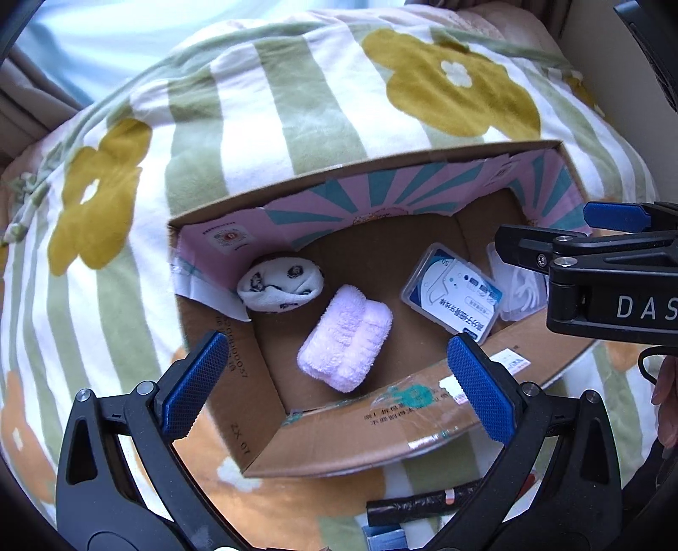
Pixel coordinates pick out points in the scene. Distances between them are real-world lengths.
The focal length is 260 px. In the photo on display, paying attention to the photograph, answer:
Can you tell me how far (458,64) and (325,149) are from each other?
0.265 metres

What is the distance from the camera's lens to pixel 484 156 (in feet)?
0.495

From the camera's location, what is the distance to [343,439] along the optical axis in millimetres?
144

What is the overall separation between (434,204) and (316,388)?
192 mm

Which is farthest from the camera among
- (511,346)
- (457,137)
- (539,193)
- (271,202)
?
(457,137)

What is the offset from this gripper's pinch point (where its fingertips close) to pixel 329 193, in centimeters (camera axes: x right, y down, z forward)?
(-0.6, -7.8, 3.2)

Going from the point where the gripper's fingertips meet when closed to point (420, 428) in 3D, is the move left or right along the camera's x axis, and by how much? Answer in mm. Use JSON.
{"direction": "right", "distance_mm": 51}

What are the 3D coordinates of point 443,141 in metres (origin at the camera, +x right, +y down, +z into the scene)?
(0.109, -0.125, 0.237)

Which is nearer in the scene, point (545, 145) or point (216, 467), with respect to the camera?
point (545, 145)

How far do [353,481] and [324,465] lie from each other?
11.8 centimetres

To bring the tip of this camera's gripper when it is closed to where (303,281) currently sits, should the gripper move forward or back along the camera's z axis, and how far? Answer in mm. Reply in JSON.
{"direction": "forward", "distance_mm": 59}

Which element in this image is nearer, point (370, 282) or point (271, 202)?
point (271, 202)

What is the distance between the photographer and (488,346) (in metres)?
0.191

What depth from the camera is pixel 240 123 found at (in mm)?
269

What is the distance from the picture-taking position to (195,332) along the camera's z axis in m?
0.138

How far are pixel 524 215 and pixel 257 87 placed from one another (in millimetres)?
366

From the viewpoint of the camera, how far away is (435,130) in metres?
0.240

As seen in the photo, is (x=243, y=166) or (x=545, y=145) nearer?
(x=545, y=145)

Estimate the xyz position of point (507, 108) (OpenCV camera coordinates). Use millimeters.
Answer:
(241, -219, 269)

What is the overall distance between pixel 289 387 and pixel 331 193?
0.169 m

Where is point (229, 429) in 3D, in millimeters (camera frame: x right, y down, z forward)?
(-69, 105, 128)

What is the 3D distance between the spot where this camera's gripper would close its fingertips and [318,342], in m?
0.061

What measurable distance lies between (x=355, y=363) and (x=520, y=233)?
14.3cm

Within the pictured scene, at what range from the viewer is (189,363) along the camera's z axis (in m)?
0.082

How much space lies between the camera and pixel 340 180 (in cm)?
15.2

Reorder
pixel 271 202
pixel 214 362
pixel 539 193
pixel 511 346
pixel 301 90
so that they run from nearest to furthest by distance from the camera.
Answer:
pixel 214 362 → pixel 271 202 → pixel 511 346 → pixel 539 193 → pixel 301 90

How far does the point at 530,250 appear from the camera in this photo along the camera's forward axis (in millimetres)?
87
